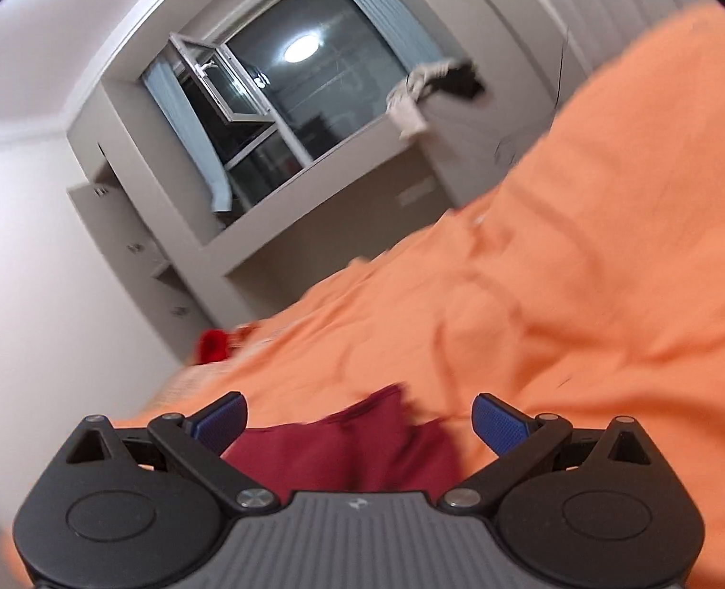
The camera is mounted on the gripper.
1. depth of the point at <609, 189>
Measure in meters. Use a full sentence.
The point at <609, 189> is at a depth of 0.264 meters.
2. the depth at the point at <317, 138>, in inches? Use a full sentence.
The point at <317, 138> sits 96.6 inches from the camera.
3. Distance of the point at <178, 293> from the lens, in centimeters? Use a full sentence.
The z-distance from the camera to the point at <178, 293> is 231.5 centimeters.
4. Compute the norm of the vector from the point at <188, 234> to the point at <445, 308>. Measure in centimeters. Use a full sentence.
The point at <188, 234> and the point at <445, 308> are 204.2 centimeters apart.
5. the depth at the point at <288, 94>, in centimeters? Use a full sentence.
Looking through the camera, the point at <288, 94> is about 234.9 centimeters away.
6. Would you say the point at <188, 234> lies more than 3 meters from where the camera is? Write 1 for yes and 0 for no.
0
